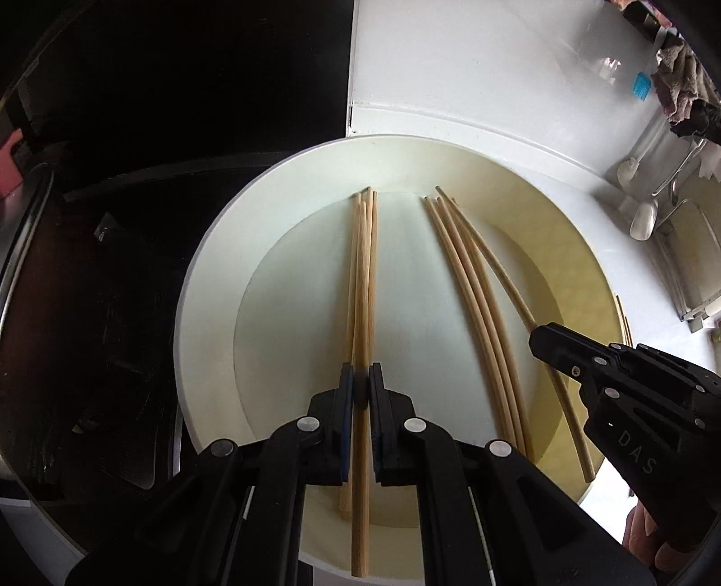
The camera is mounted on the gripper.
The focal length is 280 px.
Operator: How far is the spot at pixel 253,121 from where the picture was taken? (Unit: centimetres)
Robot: 23.2cm from the camera.
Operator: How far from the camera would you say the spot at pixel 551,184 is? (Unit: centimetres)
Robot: Somewhere near 32.5cm.
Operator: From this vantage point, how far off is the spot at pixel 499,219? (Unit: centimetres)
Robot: Approximately 22.6cm.
